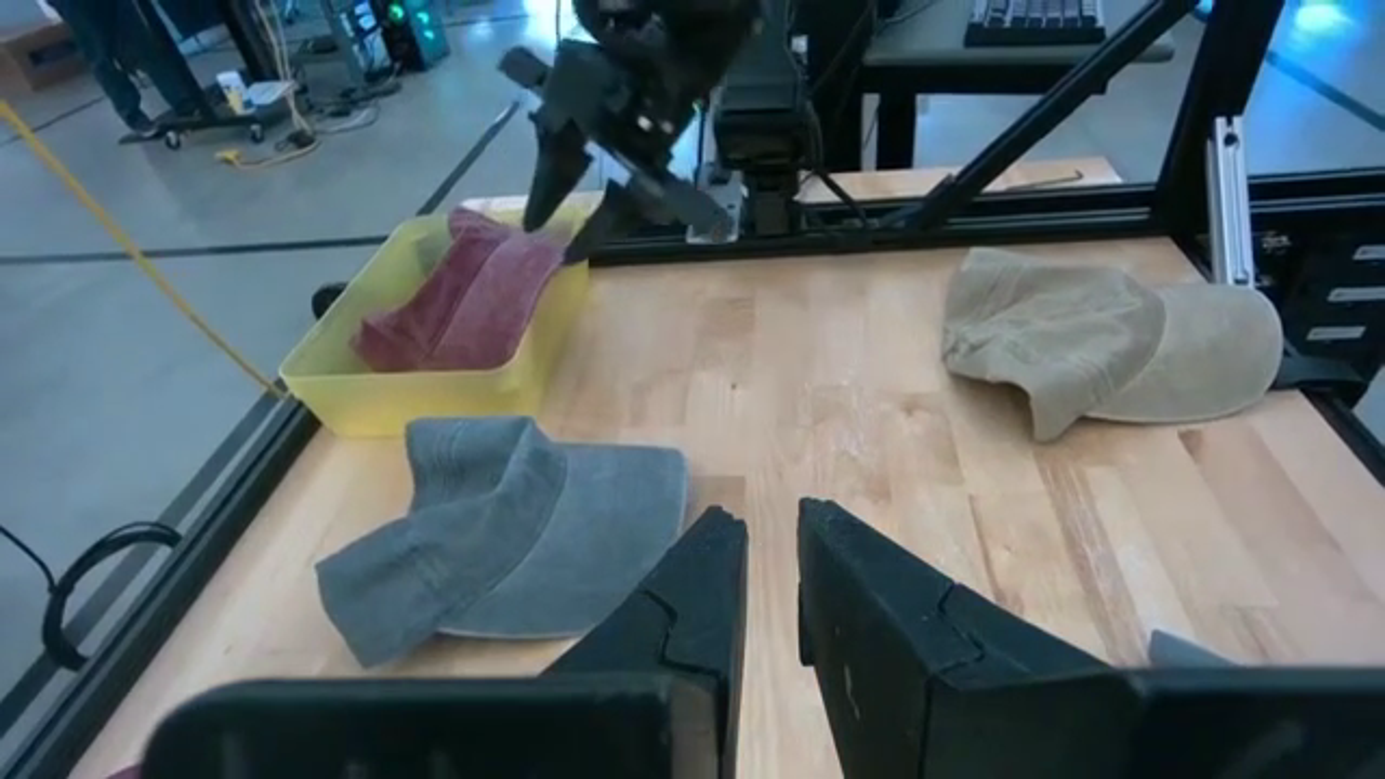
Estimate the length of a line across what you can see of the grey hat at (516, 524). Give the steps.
Real size ≈ 19.4 cm
Endpoints: (340, 551), (686, 499)
Size in the image = √((686 - 340)² + (551 - 499)²) = 350 px
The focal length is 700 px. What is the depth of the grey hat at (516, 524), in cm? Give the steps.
Depth = focal length × real size / size in the image = 700 × 19.4 / 350 = 38.8 cm
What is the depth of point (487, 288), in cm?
56.8
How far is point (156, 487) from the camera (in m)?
1.88
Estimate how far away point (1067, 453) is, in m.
0.45
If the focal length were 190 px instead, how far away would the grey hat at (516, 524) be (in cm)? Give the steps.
Depth = focal length × real size / size in the image = 190 × 19.4 / 350 = 10.5 cm
